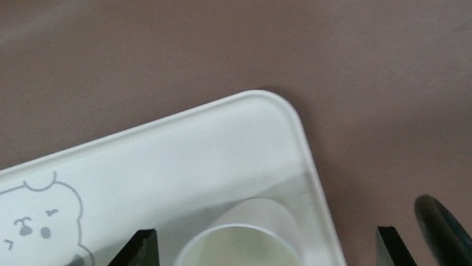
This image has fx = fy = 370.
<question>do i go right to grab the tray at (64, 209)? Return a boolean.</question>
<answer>False</answer>
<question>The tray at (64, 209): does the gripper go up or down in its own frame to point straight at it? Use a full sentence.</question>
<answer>For pointing at the tray at (64, 209), the required vertical shift in the end effector's frame is down.</answer>
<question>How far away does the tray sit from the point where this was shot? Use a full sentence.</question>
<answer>The z-distance from the camera to the tray is 11.5 in.</answer>
